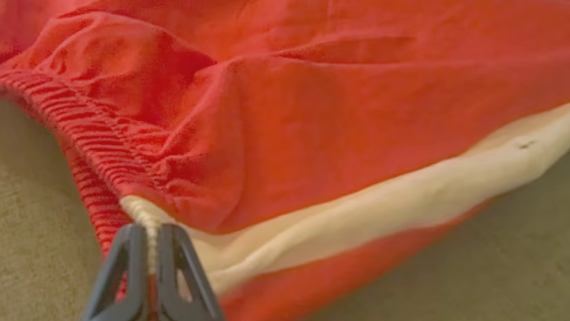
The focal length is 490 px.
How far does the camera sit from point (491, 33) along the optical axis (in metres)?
0.247

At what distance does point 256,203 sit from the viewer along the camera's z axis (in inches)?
5.98

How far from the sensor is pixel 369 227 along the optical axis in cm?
14.8

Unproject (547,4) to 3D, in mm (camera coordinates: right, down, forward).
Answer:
(120, -74, 266)

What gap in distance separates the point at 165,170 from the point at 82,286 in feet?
0.157

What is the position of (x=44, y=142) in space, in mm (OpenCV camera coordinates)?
(-91, -7, 172)

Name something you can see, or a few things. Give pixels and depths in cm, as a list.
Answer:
- red garment (310,68): 18.2 cm

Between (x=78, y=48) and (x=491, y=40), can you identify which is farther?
(x=491, y=40)

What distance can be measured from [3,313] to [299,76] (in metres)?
0.125

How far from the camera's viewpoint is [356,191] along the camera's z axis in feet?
0.559

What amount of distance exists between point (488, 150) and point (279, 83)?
0.075 m

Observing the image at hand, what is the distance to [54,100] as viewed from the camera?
138mm

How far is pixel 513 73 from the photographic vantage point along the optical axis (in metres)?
0.214

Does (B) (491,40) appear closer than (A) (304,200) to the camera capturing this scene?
No

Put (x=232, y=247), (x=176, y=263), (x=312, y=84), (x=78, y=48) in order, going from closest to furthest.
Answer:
(x=176, y=263)
(x=232, y=247)
(x=78, y=48)
(x=312, y=84)

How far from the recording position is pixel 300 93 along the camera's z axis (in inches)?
6.93

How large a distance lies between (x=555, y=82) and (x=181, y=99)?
0.479ft

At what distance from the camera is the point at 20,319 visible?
13.1 centimetres
